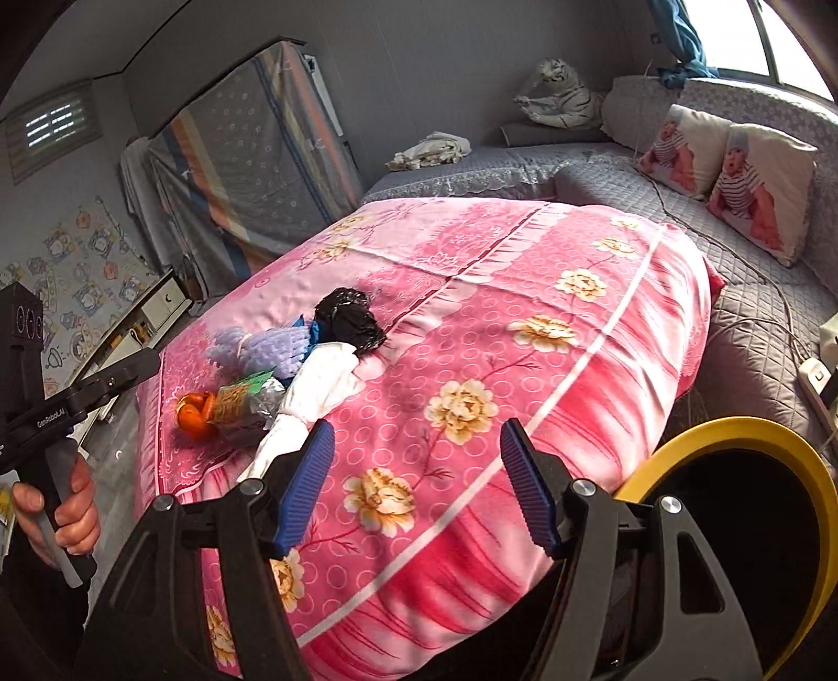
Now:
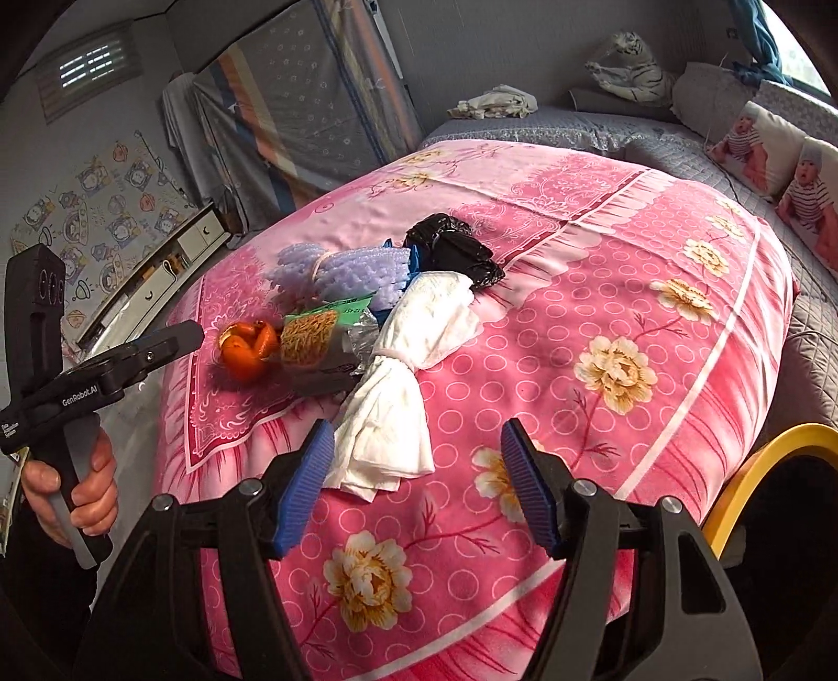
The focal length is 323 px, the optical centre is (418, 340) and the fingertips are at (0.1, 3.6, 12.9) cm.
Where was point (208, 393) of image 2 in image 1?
[171, 451]
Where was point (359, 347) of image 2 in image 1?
[269, 407]
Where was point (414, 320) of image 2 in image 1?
[306, 385]
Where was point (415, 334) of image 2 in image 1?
[307, 396]
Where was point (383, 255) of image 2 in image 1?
[284, 335]
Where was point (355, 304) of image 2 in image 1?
[262, 376]
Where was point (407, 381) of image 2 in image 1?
[299, 431]
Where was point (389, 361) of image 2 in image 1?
[287, 417]
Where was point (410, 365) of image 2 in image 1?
[303, 419]
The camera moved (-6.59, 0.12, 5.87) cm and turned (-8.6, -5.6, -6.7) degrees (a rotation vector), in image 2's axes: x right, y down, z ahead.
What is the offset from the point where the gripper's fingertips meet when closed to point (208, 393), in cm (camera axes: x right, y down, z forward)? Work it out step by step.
Match in image 1: (171, 451)
Lens distortion: too large to triangulate
Estimated depth ~ 25.3 cm
Right of the camera ~ -19.7 cm
Down from the camera ~ 4.9 cm
Offset = (right, down, depth) - fingertips = (-19.7, 4.9, 25.3) - (0.1, 3.6, 12.9) = (-19.8, 1.3, 12.4) cm
Would closing now pinch that exact spot? no
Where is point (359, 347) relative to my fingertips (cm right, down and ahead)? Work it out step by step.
Match in image 1: (269, 407)
Lens distortion: too large to triangulate
Estimated depth ~ 17.9 cm
Right of the camera = (x - centre x) * depth / focal length = (359 - 418) * 17.9 / 323 = -3.3 cm
Down from the camera = (y - centre y) * depth / focal length = (347 - 340) * 17.9 / 323 = 0.4 cm
Offset = (right, down, depth) - fingertips = (-3.3, 0.4, 17.9) - (0.1, 3.6, 12.9) = (-3.4, -3.2, 5.0) cm
Would closing now pinch that exact spot? no
